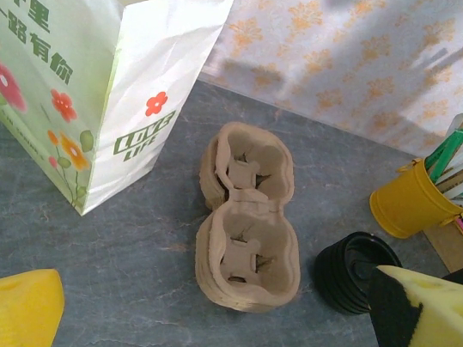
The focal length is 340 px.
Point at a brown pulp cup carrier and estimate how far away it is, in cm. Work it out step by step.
Location: (248, 270)
Endpoints: (248, 124), (248, 311)
Span in the image = 311 - 124 = 187 px
Real span ~ 21.4 cm
Distance from the camera = focal length * real span / span in the image = 340 * 21.4 / 187 = 38.9 cm
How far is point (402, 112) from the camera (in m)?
0.688
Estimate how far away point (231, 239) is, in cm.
39.0
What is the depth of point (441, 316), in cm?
6.4
